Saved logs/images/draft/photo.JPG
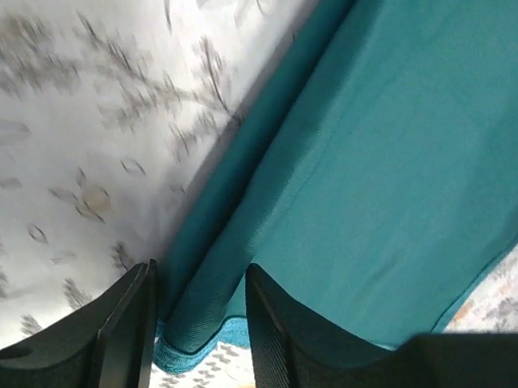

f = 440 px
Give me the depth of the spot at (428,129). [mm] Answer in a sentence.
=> Relative to the camera, the spot at (428,129) sits at a depth of 189 mm.
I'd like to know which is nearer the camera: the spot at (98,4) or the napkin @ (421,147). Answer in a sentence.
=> Of the spot at (98,4) and the napkin @ (421,147), the lower depth value goes to the spot at (98,4).
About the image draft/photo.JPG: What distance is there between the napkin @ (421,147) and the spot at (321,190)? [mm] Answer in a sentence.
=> In the real scene, the napkin @ (421,147) and the spot at (321,190) are separated by 51 mm, point to point.
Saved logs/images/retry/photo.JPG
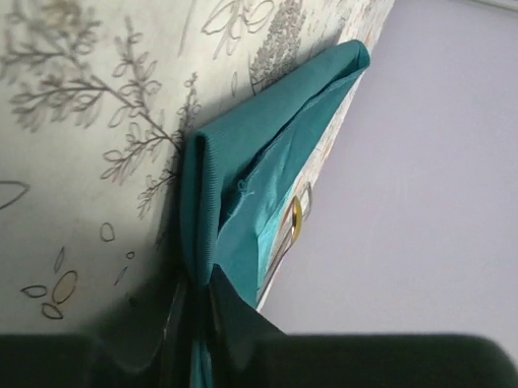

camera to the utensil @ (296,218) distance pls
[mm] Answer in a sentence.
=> Looking through the camera, the utensil @ (296,218) is about 479 mm away.
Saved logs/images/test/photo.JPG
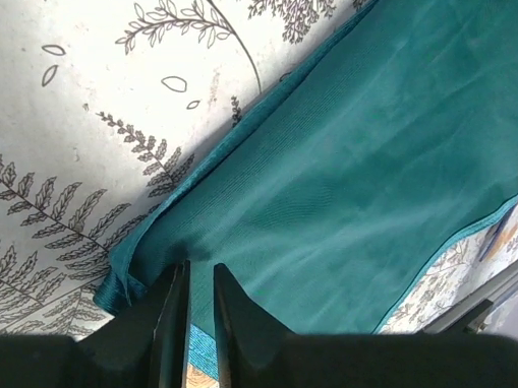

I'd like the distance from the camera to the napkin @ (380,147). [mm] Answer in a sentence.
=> The distance between the camera and the napkin @ (380,147) comes out to 207 mm.
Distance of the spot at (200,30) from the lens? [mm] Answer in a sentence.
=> The spot at (200,30) sits 115 mm from the camera.
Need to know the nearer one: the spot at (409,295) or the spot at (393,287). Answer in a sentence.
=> Depth-wise, of the spot at (409,295) and the spot at (393,287), the nearer is the spot at (393,287).
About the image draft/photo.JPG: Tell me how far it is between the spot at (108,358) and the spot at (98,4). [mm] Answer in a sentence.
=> The spot at (108,358) and the spot at (98,4) sit about 78 mm from each other.
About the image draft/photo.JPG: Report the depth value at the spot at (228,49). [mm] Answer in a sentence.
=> Looking through the camera, the spot at (228,49) is about 122 mm away.
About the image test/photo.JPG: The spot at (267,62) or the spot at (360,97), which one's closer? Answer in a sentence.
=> Out of the spot at (360,97) and the spot at (267,62), closest to the camera is the spot at (267,62).
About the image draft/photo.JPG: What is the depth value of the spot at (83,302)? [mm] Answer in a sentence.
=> The image puts the spot at (83,302) at a depth of 138 mm.
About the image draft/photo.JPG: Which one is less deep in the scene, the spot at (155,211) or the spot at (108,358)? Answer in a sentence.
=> Depth-wise, of the spot at (155,211) and the spot at (108,358), the nearer is the spot at (108,358).
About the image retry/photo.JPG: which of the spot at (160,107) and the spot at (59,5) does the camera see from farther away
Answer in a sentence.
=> Between the spot at (59,5) and the spot at (160,107), the one that lies farther from the camera is the spot at (160,107).
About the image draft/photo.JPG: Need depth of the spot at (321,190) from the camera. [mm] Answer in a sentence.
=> The range from the camera to the spot at (321,190) is 172 mm.
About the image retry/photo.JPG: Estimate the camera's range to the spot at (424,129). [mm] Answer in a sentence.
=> The distance between the camera and the spot at (424,129) comes out to 830 mm.
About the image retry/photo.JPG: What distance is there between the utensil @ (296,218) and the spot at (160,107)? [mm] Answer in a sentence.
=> Between the utensil @ (296,218) and the spot at (160,107), the distance is 397 mm.
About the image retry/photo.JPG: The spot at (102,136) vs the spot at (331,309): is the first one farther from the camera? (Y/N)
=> N
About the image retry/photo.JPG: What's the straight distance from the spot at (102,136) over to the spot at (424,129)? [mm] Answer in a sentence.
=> The spot at (102,136) and the spot at (424,129) are 829 mm apart.
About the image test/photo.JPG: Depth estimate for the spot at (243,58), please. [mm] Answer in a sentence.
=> The spot at (243,58) lies at roughly 129 mm from the camera.
